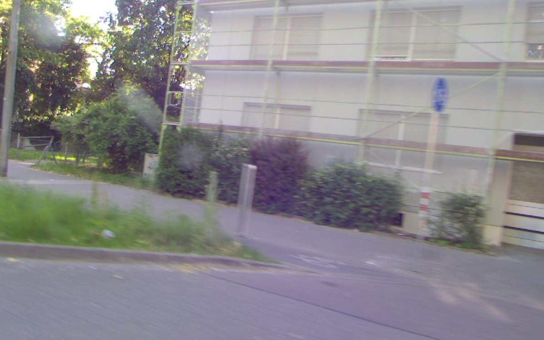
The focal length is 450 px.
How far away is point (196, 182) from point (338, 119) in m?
4.64

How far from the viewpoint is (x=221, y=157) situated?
13.5 meters

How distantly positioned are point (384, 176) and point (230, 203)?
4.41 m

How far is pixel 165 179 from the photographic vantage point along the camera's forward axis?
1365 cm

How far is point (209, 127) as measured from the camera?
47.4 feet

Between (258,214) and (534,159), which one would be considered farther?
(258,214)

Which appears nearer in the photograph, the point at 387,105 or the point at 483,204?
the point at 483,204

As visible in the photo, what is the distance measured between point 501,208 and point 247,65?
7992 mm

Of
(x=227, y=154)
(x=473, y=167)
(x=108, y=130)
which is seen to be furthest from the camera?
(x=108, y=130)

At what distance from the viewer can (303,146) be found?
13989mm

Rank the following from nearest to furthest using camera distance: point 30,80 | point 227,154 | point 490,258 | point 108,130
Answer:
point 490,258, point 227,154, point 108,130, point 30,80

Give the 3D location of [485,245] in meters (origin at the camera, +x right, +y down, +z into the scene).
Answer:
(5.00, 1.71, 10.95)

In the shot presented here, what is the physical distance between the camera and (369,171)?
1200cm

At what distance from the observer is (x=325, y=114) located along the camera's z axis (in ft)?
44.5

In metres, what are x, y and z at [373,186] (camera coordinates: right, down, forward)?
(2.54, 0.39, 11.44)

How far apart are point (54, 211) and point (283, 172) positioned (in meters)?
7.16

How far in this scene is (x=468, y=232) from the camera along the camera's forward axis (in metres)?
10.5

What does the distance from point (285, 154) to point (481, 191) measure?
16.5 ft

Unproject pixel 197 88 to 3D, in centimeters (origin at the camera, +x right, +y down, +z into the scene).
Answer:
(-248, -260, 1463)

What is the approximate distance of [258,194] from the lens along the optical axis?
12559 mm

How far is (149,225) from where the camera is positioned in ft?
21.6

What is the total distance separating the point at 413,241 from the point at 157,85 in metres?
26.3
